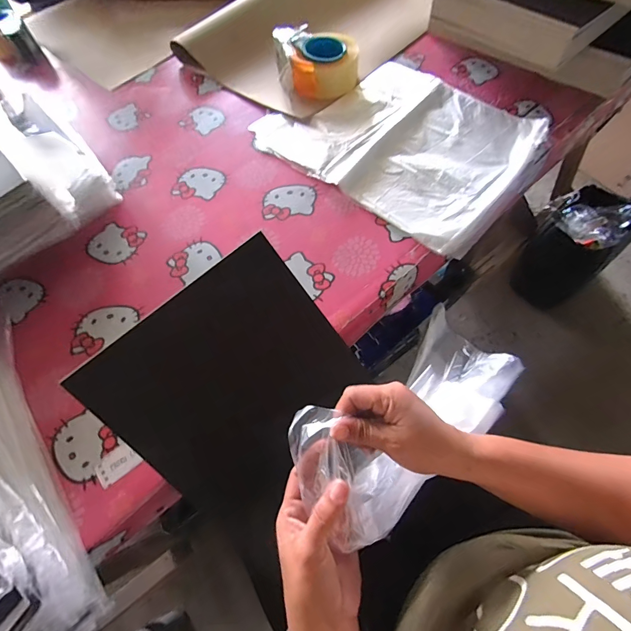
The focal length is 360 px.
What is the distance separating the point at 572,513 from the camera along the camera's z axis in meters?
0.291

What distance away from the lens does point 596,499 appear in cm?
28.7

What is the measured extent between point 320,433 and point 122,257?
417mm

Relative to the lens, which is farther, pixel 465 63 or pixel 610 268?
pixel 610 268

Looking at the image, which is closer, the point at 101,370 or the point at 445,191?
the point at 101,370

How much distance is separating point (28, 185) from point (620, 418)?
1.734 m

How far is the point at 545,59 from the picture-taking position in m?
0.580

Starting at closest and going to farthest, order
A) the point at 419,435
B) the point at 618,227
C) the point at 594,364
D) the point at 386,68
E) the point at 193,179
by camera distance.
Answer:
the point at 419,435 → the point at 193,179 → the point at 386,68 → the point at 618,227 → the point at 594,364

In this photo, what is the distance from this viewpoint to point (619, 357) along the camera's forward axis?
1.256 metres

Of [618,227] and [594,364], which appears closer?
[618,227]

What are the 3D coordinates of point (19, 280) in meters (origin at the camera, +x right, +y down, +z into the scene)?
(-0.437, -0.052, 0.530)

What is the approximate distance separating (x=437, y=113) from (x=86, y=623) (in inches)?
32.28

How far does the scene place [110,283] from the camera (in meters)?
0.516

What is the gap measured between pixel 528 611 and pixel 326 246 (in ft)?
1.390

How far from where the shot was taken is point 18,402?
0.418 metres

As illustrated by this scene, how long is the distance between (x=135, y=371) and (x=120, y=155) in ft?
1.465

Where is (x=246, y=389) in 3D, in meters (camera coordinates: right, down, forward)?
(-0.085, 0.092, 0.442)

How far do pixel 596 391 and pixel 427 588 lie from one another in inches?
51.33

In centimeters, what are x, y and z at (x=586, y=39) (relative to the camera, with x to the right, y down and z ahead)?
(42.9, -43.7, 56.6)

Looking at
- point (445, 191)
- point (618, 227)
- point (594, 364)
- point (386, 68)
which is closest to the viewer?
point (445, 191)

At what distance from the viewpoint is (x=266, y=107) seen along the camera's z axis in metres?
0.671

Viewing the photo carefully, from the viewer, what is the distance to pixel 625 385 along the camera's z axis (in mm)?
1259

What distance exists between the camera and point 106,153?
24.93 inches
